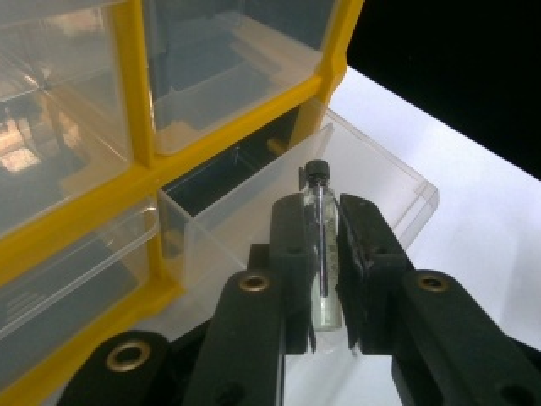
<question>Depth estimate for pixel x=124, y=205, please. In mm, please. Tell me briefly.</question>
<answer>It's 145 millimetres away.</answer>
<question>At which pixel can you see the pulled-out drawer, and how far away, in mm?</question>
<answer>x=367, y=180, 227 millimetres</answer>
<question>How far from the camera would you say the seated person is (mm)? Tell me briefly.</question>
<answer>I don't see a seated person.</answer>
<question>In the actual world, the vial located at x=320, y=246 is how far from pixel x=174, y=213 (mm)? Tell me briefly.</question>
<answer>My estimate is 88 millimetres.</answer>
